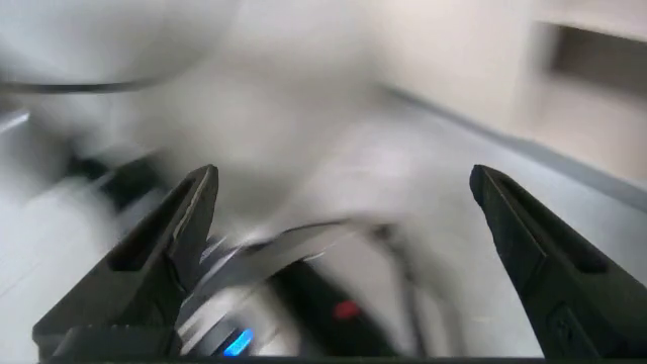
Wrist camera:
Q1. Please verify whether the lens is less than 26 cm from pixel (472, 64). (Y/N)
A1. N.

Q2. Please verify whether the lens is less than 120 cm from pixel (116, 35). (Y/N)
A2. Y.

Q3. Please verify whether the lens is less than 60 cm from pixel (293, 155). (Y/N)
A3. N.

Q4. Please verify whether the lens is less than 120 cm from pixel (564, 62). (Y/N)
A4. Y.

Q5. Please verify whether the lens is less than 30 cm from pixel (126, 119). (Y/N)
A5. N.

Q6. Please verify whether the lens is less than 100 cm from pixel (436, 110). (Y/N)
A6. Y.

